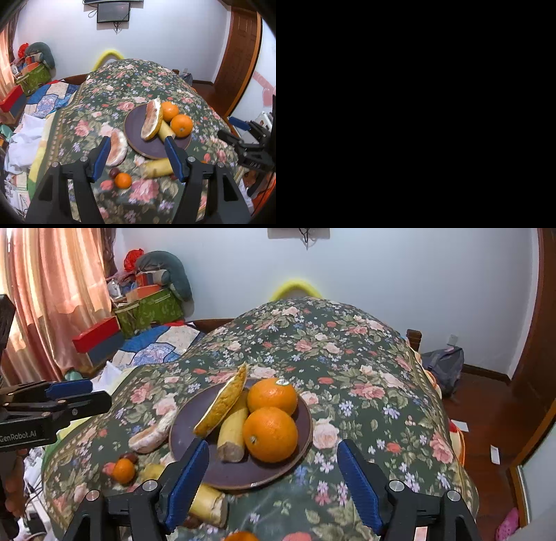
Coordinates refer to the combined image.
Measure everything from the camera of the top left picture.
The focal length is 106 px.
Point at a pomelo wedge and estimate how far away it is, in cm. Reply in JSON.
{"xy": [152, 119], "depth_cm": 26.1}
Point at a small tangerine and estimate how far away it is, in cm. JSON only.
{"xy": [123, 180], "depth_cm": 16.6}
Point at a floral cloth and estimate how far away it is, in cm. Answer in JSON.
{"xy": [121, 86], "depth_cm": 47.5}
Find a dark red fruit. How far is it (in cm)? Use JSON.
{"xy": [114, 172], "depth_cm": 18.8}
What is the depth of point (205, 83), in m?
1.951
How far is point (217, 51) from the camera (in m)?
1.426
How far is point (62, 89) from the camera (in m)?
0.723
